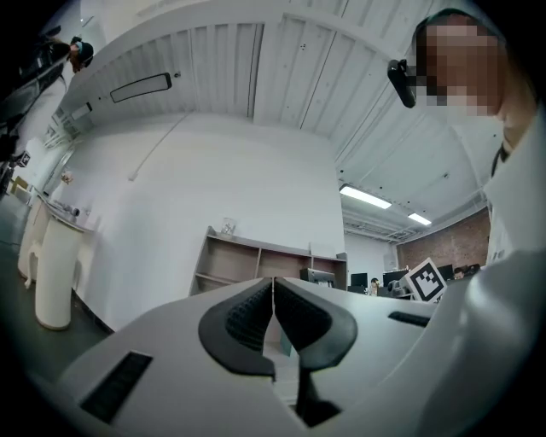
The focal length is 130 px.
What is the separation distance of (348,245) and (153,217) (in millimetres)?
4351

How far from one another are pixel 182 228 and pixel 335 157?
214.2 cm

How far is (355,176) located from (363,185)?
0.36m

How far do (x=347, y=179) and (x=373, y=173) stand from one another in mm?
479

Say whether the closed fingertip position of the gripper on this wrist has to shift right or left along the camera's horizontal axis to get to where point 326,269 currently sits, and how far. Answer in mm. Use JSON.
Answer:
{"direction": "right", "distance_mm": 350}

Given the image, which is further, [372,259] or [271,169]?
[372,259]

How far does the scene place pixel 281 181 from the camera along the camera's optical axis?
1.05m

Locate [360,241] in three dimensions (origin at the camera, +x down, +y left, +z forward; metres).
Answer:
(0.832, -2.893, 3.701)

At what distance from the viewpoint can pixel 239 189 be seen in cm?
94.2

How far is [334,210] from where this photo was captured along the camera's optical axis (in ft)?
3.41

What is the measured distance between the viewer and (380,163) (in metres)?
1.66

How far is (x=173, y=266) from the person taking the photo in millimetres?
647

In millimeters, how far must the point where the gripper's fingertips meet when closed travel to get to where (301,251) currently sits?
758

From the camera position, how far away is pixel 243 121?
4.417 ft

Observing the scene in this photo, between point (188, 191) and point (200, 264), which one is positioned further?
point (188, 191)

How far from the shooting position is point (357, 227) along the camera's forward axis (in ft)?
11.22

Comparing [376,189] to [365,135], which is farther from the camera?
[376,189]

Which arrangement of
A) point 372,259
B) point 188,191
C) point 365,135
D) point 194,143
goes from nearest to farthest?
point 188,191, point 194,143, point 365,135, point 372,259

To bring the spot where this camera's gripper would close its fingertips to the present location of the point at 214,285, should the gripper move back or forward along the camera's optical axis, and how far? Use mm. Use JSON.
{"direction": "forward", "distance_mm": 535}

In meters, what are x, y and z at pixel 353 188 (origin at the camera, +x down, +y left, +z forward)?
(-0.413, -1.183, 1.668)

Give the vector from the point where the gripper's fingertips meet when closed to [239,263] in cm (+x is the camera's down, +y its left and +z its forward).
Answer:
(21.8, 19.8, 60.1)

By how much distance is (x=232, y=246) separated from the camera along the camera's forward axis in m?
0.74

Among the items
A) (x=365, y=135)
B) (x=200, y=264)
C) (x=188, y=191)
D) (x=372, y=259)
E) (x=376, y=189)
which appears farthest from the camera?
(x=372, y=259)

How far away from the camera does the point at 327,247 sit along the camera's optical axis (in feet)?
2.80

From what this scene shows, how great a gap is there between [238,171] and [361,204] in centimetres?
285.1

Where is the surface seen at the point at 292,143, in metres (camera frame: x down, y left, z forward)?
(-0.808, -0.223, 1.309)

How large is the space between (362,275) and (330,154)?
281.5cm
